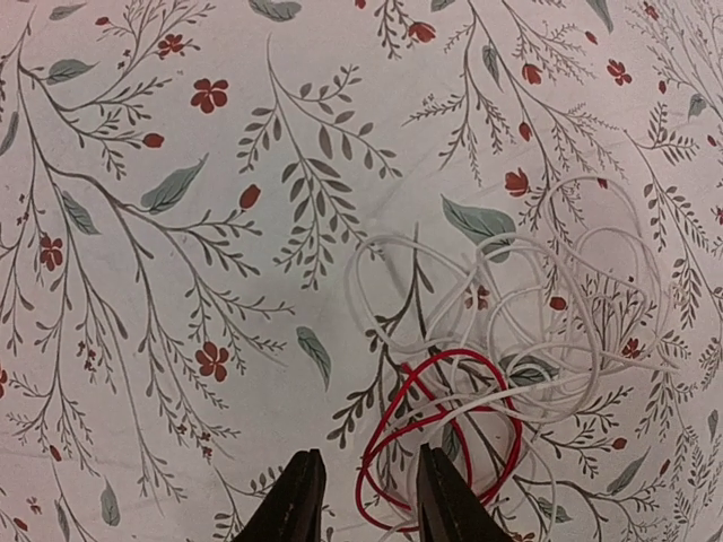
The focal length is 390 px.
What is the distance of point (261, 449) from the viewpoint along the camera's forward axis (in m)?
0.133

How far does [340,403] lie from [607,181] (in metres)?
0.151

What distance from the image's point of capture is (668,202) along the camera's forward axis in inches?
6.03

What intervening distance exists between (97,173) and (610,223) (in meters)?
0.224

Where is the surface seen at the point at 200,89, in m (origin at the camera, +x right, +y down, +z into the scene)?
(-0.066, -0.073, 0.135)

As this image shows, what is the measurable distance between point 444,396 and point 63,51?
23.9cm

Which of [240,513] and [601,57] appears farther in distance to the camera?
[601,57]

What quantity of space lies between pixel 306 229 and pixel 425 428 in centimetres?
8.8

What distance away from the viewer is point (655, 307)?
5.91 inches

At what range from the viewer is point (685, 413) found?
15.1 cm

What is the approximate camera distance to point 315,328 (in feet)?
0.447

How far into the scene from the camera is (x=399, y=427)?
137 mm

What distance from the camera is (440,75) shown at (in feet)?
0.473

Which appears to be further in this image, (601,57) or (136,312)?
(601,57)

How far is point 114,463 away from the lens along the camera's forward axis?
0.415ft

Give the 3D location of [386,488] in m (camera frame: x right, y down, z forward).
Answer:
(0.009, 0.088, 0.136)

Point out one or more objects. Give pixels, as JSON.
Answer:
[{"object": "red cable", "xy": [497, 373]}]
